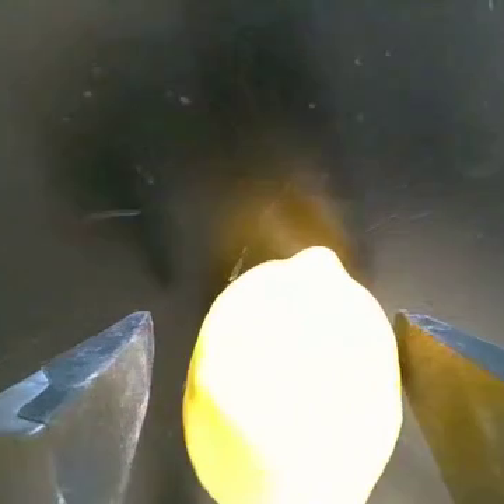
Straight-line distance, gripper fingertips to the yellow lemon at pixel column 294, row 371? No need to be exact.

15 mm

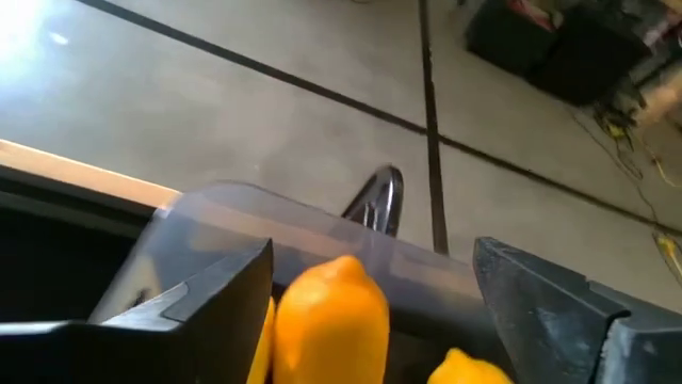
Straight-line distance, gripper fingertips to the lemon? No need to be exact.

34 mm

